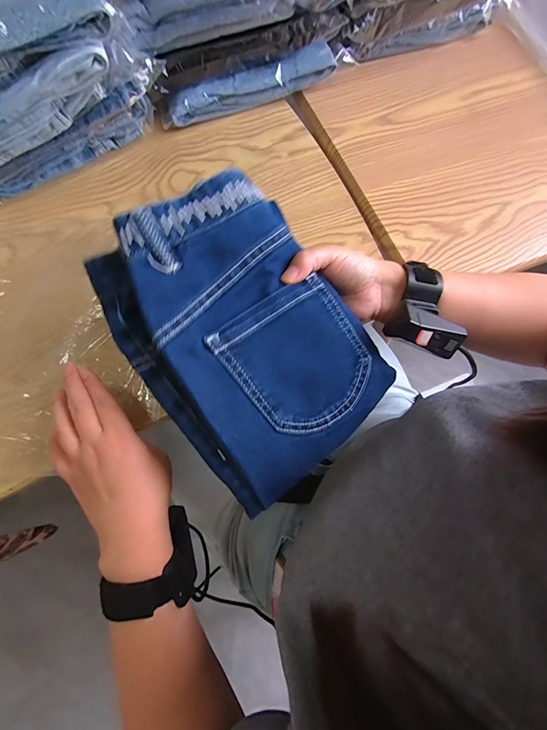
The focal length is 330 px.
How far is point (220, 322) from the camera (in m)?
0.264
